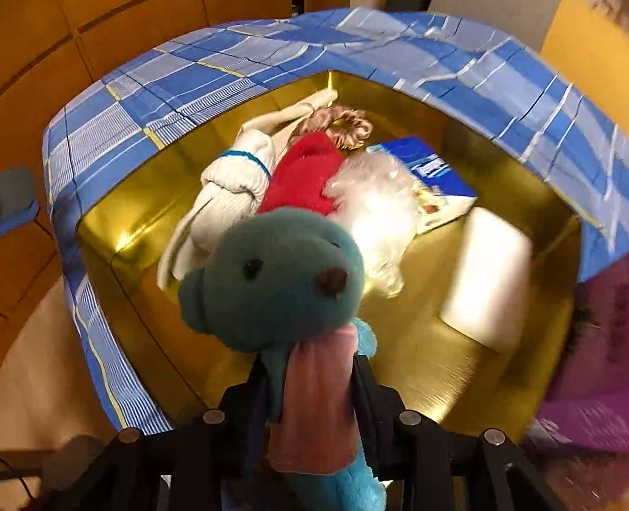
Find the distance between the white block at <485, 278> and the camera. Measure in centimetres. 15.8
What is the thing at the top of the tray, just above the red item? It is a shiny, bronze-pink scrunchie.
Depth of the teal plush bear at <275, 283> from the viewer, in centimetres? 9.2
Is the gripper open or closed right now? Its jaws are partly closed, with a plush toy held between them.
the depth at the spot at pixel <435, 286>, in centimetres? 17.9
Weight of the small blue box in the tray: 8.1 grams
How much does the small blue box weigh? The small blue box weighs 8.1 grams.
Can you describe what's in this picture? A black gripper holds a teal plush bear over a shiny gold tray containing a scrunchie, a red item, a clear crumpled plastic item, a small blue box and a white object, all on a blue plaid cloth.
